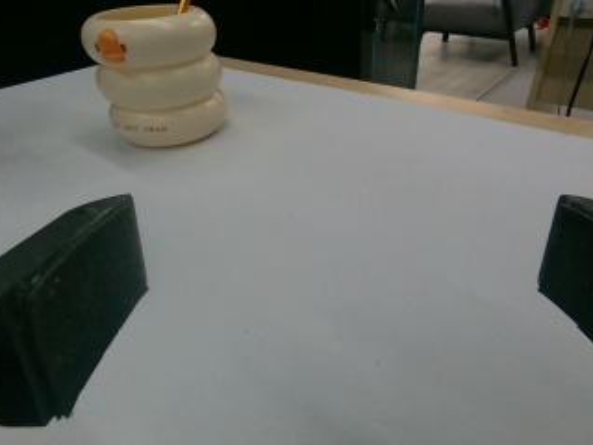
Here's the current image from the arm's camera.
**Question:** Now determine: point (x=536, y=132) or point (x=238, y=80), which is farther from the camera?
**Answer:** point (x=238, y=80)

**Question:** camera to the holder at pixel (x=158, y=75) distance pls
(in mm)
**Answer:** 314 mm

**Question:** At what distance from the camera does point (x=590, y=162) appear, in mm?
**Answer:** 285 mm

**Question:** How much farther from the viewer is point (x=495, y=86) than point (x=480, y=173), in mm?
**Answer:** 2228 mm

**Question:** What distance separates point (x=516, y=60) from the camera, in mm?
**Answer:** 2953 mm

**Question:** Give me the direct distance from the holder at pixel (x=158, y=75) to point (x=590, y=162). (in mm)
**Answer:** 332 mm

